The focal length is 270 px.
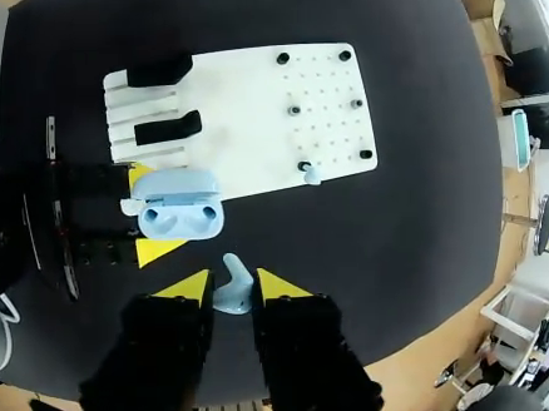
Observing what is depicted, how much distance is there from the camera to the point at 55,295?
9.49 inches

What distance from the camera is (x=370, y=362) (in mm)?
375

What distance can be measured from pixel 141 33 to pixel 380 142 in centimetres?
31.6

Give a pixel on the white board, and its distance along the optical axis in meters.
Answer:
[270,110], 0.266 meters

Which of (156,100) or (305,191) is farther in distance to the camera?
(305,191)

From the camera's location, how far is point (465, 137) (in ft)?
1.152

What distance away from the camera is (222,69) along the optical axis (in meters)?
0.247

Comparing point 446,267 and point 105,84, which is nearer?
point 105,84

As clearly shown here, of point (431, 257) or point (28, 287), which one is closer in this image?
point (28, 287)

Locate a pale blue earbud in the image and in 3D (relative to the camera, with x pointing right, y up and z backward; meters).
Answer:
(233, 297), at (-0.016, -0.039, -0.105)

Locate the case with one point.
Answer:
(179, 211)

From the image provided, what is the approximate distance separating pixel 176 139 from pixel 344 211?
0.204 m

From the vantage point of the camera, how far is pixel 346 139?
29.1 centimetres

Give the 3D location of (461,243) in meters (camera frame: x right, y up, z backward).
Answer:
(0.335, -0.077, -0.382)

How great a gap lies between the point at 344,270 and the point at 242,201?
0.158 meters

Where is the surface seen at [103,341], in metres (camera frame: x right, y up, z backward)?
(-0.217, -0.191, -0.265)

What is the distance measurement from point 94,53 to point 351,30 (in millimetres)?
320

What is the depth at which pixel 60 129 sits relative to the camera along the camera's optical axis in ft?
0.718

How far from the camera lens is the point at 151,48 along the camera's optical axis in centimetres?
23.0

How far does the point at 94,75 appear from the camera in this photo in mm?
219
